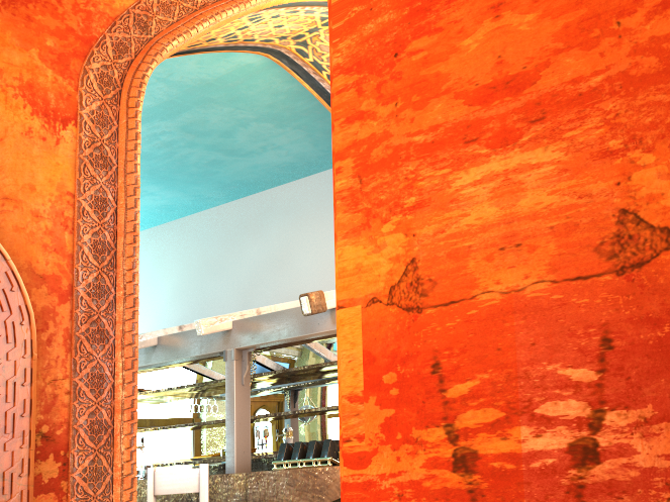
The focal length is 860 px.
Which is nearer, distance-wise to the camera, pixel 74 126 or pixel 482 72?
pixel 482 72

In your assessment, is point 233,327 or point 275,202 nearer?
point 233,327

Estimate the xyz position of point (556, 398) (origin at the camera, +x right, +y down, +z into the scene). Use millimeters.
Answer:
(477, 316, 1788)

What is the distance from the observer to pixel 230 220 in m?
10.7

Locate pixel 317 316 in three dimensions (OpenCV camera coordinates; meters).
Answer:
(-0.12, 0.55, 7.29)

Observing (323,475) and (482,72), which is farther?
(323,475)

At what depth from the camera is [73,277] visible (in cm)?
416

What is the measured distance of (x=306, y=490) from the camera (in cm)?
692

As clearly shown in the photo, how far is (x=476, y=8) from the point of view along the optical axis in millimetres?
2123

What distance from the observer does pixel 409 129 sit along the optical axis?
87.1 inches

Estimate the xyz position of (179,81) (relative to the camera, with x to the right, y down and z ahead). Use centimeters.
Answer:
(-125, -137, 756)

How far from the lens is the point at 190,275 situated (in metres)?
11.1

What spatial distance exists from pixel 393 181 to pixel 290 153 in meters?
7.04

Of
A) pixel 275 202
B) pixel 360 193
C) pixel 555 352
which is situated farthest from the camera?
pixel 275 202

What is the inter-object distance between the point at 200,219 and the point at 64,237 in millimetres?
6993

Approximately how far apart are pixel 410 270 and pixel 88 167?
257 centimetres

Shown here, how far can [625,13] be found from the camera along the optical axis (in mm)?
1826

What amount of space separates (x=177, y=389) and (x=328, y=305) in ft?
12.6

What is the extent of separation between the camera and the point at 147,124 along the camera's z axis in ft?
27.8

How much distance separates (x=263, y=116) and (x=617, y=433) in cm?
690

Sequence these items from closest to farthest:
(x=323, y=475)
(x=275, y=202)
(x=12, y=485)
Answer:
1. (x=12, y=485)
2. (x=323, y=475)
3. (x=275, y=202)

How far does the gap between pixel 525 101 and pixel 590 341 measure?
59cm

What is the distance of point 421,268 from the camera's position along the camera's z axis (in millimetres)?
2112
